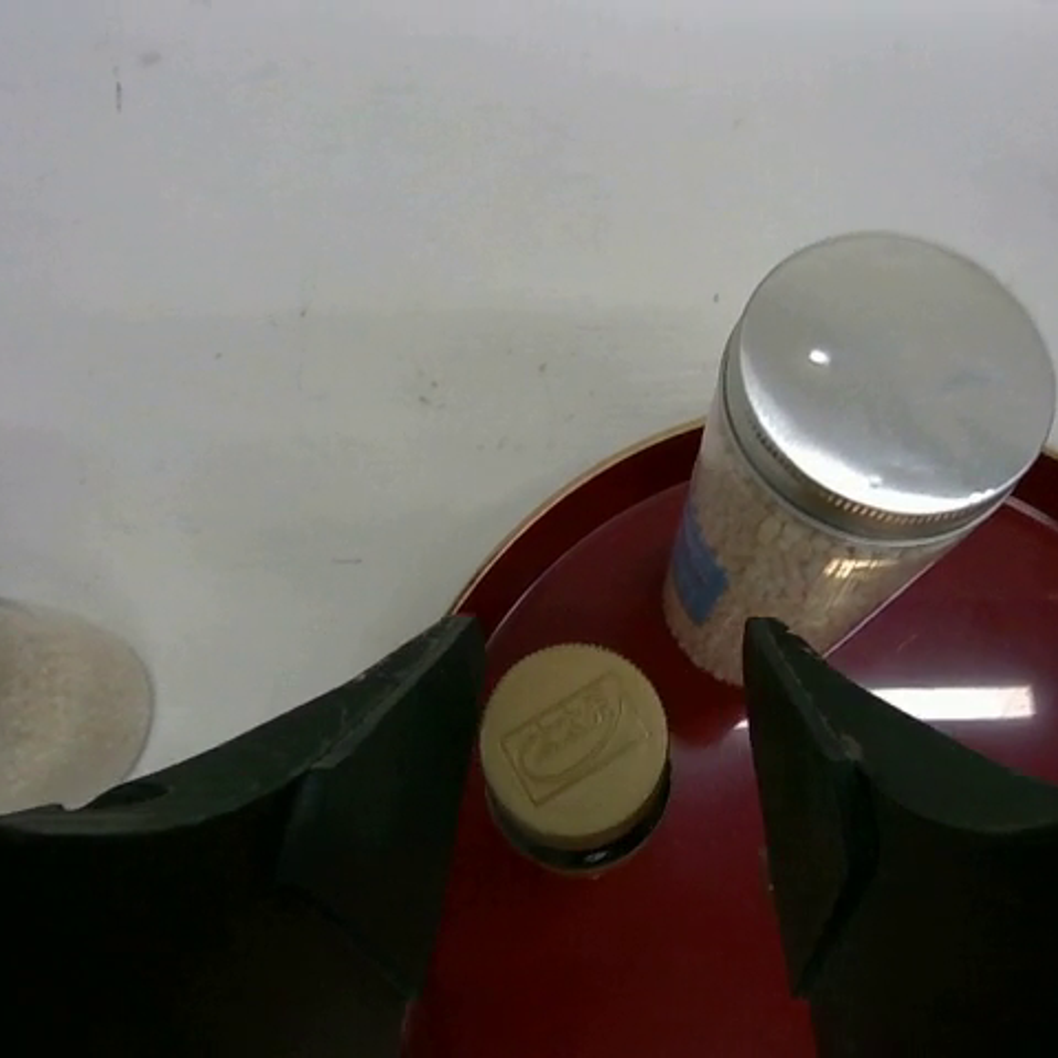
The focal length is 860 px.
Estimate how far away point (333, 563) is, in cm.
28.8
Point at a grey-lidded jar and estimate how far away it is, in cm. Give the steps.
Position in the image: (880, 417)
Opposite edges: (731, 338), (927, 565)
Apparent size = sqrt((927 - 731)**2 + (565 - 338)**2) = 300 px
Physical size ~ 5.6 cm
Distance = focal length * physical size / apparent size = 860 * 5.6 / 300 = 16.1 cm
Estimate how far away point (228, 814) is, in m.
0.066
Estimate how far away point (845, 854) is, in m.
0.081
